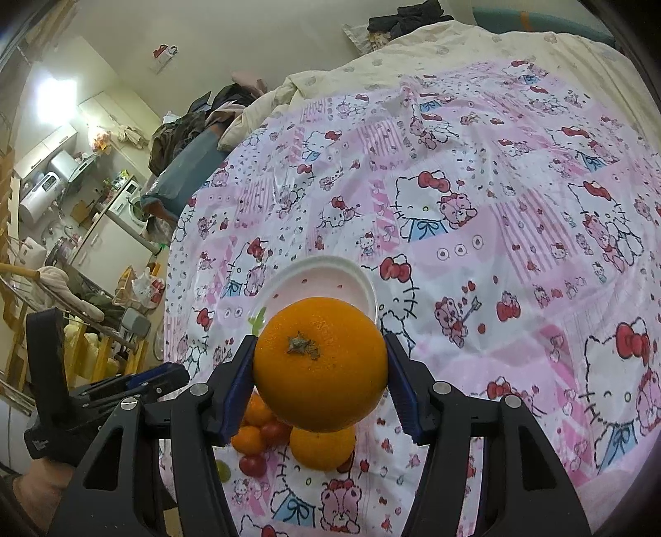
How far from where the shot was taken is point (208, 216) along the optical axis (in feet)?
1.865

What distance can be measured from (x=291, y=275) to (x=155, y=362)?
1.546 meters

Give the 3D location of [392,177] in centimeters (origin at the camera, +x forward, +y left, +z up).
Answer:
(39.1, -12.0, 16.2)

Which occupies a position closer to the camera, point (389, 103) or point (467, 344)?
point (467, 344)

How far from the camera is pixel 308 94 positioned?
730 mm

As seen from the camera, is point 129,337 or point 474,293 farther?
point 129,337

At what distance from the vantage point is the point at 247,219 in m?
0.539

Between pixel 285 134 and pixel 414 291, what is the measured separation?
0.588 meters

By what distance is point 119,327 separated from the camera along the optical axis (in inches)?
68.58

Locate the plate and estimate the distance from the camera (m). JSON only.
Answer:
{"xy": [322, 264], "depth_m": 0.351}

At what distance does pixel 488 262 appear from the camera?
0.229 m

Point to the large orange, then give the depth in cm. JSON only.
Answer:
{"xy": [322, 448], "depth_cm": 18.9}

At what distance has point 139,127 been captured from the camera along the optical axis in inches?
85.15

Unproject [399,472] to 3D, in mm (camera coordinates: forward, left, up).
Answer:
(165, -68, -171)

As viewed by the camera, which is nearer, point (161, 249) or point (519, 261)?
point (519, 261)

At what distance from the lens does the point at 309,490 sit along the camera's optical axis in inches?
7.60

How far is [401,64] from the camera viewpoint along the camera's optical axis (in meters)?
0.712

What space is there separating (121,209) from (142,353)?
1.769m

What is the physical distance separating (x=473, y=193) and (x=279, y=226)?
1.107ft
